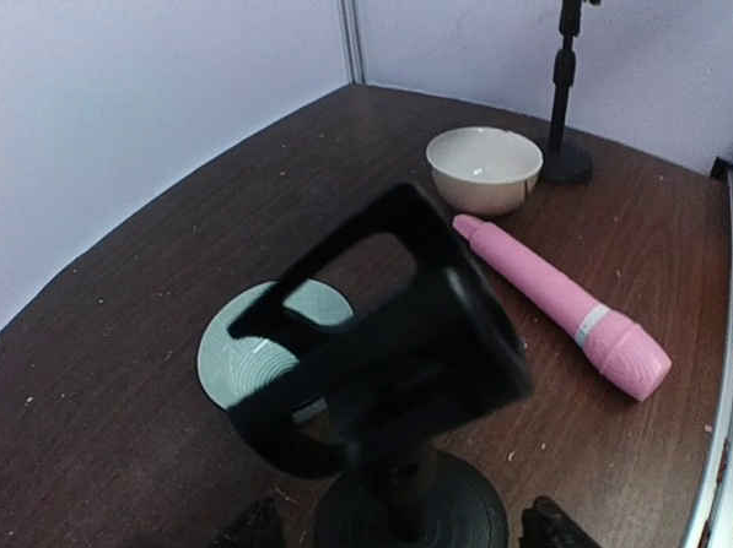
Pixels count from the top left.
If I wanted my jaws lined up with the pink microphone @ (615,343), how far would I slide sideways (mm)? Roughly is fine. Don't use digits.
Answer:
One hundred forty-five millimetres right.
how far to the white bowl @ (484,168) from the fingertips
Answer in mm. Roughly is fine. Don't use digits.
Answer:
Four hundred four millimetres.
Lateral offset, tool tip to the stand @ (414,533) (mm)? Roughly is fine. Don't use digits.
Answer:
Seven millimetres right.
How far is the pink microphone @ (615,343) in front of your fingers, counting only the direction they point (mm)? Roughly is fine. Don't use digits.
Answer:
One hundred sixty millimetres.
